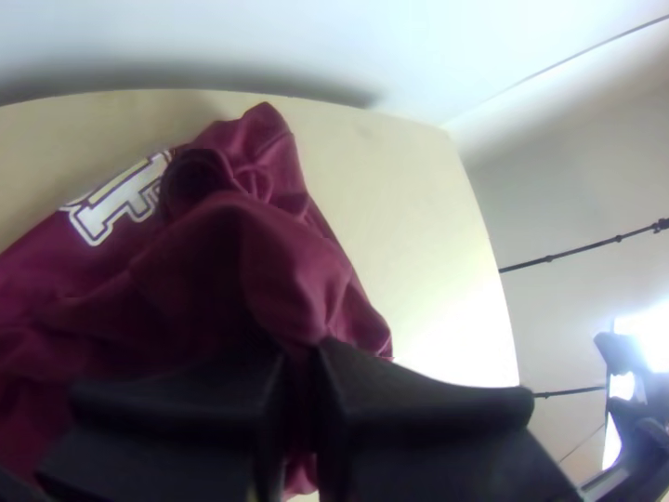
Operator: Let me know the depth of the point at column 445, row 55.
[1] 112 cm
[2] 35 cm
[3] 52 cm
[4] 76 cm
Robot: 3
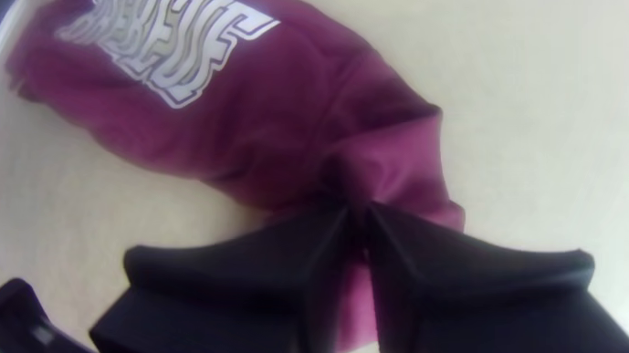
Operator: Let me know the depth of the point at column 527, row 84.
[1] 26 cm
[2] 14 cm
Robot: 2
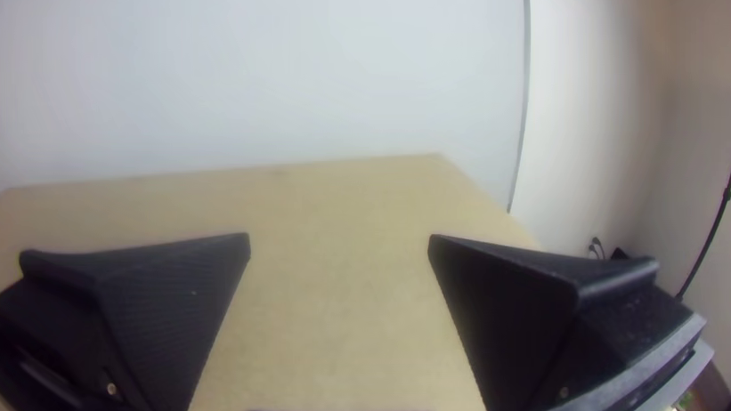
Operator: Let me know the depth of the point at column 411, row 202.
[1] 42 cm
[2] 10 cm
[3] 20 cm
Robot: 1
